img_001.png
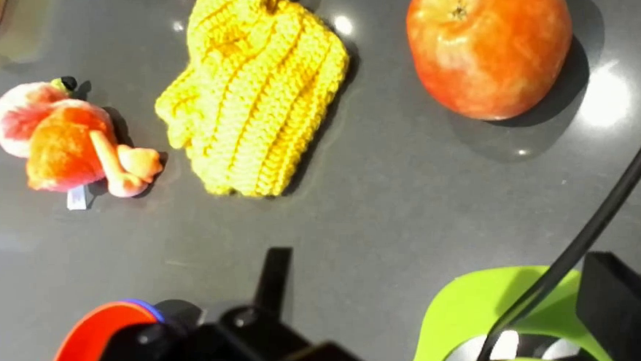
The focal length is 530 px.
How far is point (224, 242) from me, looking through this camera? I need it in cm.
About 45.1 cm.
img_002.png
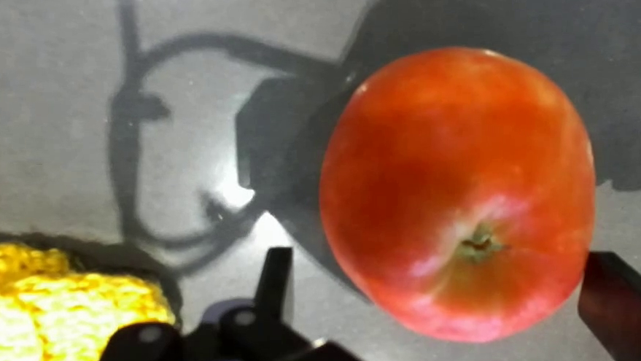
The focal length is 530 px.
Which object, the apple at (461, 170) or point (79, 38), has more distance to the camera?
Point (79, 38).
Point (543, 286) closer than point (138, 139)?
Yes.
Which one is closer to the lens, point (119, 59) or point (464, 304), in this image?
Point (464, 304).
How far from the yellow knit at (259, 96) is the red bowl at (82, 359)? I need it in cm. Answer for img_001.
About 26.8 cm.
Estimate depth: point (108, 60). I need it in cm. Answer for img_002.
About 20.0 cm.
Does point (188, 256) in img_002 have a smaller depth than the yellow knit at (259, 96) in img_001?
Yes.
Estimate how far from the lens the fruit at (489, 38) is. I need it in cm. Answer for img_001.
About 27.3 cm.
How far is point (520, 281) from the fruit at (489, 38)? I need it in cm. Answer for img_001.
About 12.4 cm.
